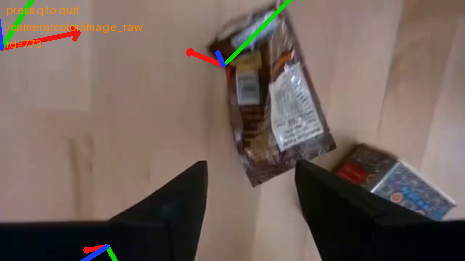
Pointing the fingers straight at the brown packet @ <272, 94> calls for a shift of 2.1 cm right and 1.9 cm up.
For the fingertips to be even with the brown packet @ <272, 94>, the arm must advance 7.8 cm.
